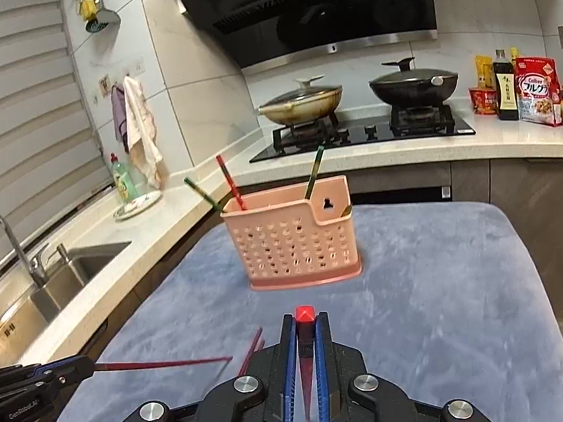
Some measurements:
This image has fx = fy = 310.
Q1. Does the pink perforated utensil holder seen at (289,241) measure under 30 centimeters across?
Options: Yes | No
A1. Yes

Q2. From the camera's view, compared with the green soap bottle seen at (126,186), is the wok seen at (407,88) right or left?
Options: left | right
A2. right

Q3. With respect to the green soap bottle, is the pink perforated utensil holder seen at (289,241) on the right or the left as seen in the photo?
Options: right | left
A3. right

